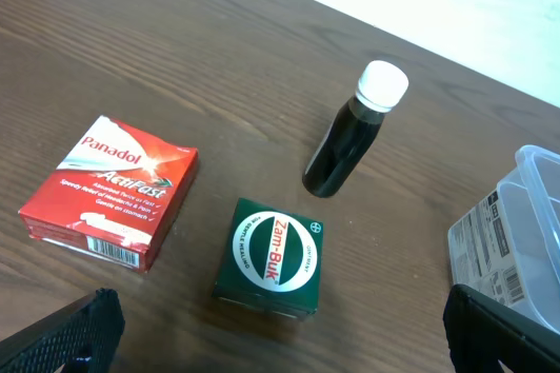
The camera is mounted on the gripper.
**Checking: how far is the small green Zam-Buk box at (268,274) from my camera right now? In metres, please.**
0.206 m.

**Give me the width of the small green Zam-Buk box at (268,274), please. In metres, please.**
0.060 m.

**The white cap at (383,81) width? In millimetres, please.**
29 mm.

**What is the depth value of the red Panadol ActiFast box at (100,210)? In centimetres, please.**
19.4 cm.

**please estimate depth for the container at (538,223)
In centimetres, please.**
20.7 cm.

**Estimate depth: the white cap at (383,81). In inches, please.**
8.6 in.

